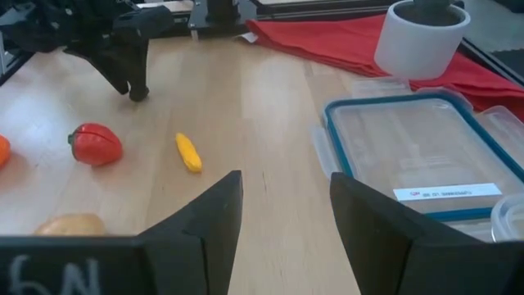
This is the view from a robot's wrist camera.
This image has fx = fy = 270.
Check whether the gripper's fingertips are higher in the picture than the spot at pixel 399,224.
yes
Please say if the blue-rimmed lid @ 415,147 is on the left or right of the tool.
right
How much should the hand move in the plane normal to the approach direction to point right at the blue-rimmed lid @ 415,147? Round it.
right: 15 cm / down: 5 cm
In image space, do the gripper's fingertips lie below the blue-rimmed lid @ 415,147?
yes
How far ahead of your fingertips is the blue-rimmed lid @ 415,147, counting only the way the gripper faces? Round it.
17 cm
